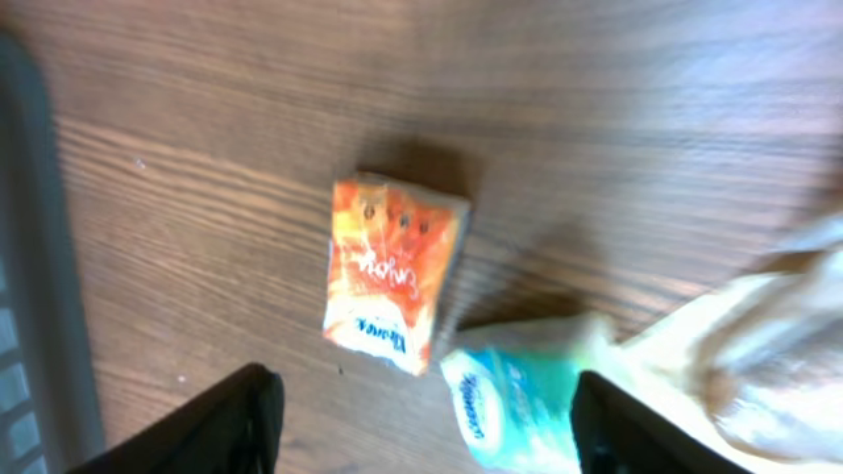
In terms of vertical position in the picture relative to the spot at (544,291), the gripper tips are further down.
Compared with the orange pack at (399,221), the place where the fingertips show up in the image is lower.
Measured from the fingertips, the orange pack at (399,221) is 80 millimetres away.
